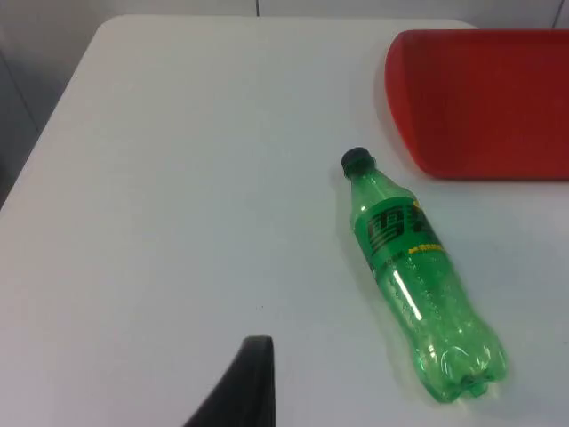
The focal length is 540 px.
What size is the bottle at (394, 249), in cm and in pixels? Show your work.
Physical size ≈ 24.0 cm
Edge pixels: (342, 159), (479, 394)
Size in pixels = √((479 − 342)² + (394 − 159)²) = 272 px
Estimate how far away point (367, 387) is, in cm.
40.5
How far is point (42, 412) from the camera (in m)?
0.397
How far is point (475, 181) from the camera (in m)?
0.538
